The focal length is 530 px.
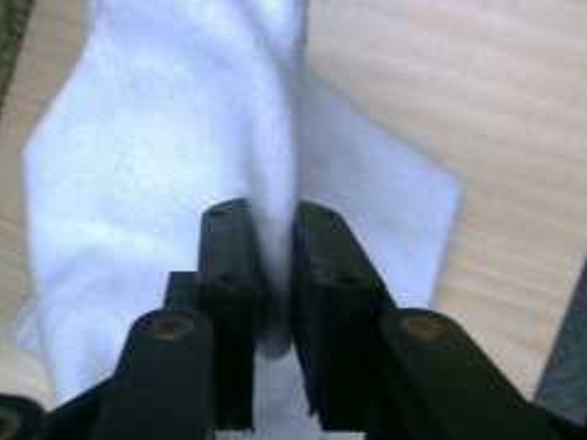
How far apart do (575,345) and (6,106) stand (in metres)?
0.890

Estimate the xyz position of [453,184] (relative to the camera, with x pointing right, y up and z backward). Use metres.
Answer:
(0.043, 0.010, -0.152)

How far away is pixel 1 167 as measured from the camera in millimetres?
152

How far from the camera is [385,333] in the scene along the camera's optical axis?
0.242ft

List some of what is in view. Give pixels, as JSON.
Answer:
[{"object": "white sock", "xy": [194, 140]}]

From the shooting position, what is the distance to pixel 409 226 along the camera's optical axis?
156mm

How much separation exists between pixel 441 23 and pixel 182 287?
11.1 centimetres

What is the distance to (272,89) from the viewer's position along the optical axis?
4.01 inches

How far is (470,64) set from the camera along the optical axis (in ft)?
0.506

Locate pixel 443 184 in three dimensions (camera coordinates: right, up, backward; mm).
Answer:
(40, 10, -152)

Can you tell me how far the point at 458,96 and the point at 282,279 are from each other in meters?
0.083

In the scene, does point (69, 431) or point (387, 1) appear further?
point (387, 1)

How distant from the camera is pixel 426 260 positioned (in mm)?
155

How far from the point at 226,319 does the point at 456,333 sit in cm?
3.1

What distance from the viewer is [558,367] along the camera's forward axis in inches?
33.63

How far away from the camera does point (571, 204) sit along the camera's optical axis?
0.158 meters

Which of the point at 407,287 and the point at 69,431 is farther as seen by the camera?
the point at 407,287

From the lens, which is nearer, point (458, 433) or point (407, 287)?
point (458, 433)
